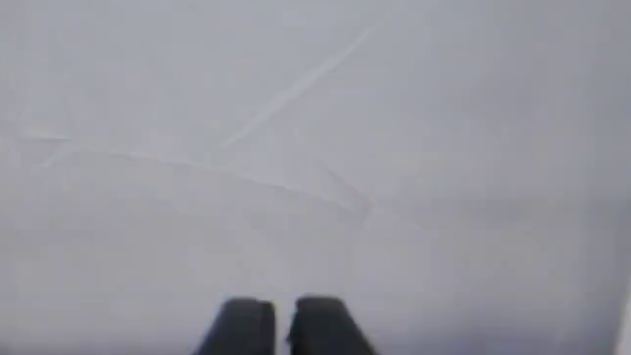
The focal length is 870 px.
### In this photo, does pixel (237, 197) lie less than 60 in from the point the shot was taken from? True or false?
true

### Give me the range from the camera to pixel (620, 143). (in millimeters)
Relative to the camera, pixel (620, 143) sits at a depth of 750 mm.

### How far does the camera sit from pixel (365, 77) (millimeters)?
The z-distance from the camera to pixel (365, 77) is 725 mm.

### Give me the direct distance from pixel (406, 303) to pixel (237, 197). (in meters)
The straight-line distance between pixel (406, 303) and pixel (237, 197) is 0.178 m.

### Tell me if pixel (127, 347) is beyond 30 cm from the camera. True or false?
true

